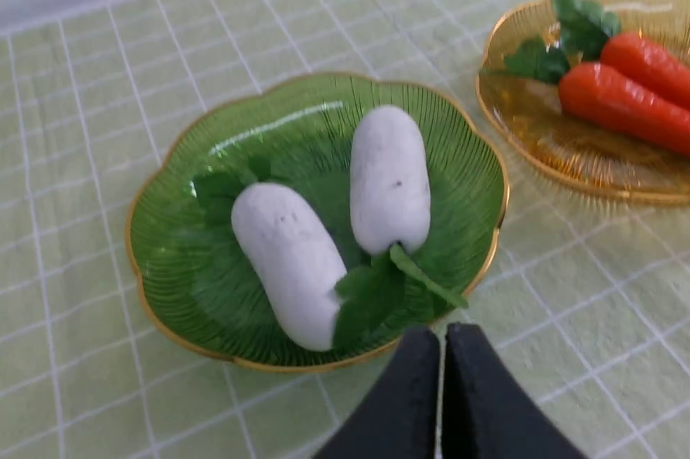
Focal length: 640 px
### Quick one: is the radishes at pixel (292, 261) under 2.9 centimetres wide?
nope

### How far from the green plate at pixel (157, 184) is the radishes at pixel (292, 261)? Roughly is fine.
approx. 14 centimetres

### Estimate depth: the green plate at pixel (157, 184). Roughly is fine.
approx. 44 centimetres

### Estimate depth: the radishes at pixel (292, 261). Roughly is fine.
approx. 37 centimetres

